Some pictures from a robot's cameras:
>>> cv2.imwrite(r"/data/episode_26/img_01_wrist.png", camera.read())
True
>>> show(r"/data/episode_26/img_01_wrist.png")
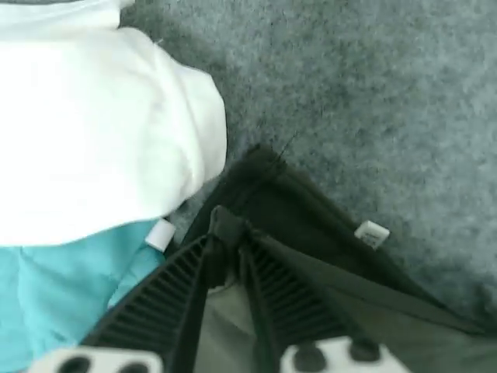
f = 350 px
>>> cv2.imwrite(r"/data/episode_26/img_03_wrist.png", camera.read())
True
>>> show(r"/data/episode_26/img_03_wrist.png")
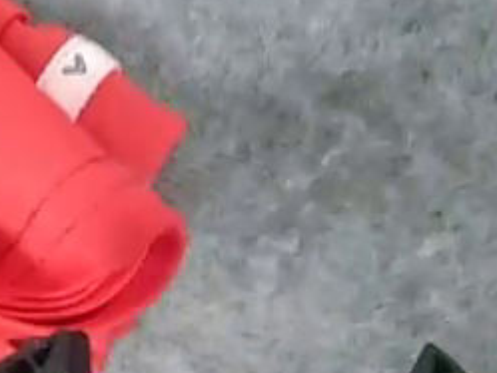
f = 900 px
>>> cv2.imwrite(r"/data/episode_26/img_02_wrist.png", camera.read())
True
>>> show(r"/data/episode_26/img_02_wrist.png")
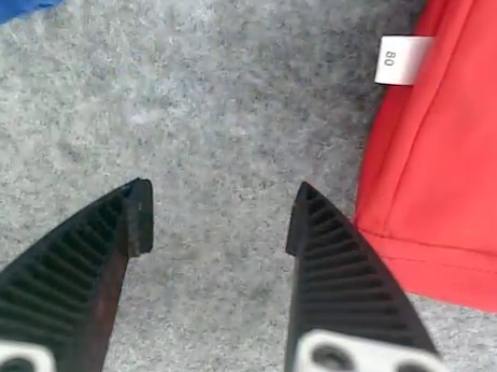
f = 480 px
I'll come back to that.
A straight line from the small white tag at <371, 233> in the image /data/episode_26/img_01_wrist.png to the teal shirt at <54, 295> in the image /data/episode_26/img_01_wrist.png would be 16 centimetres long.
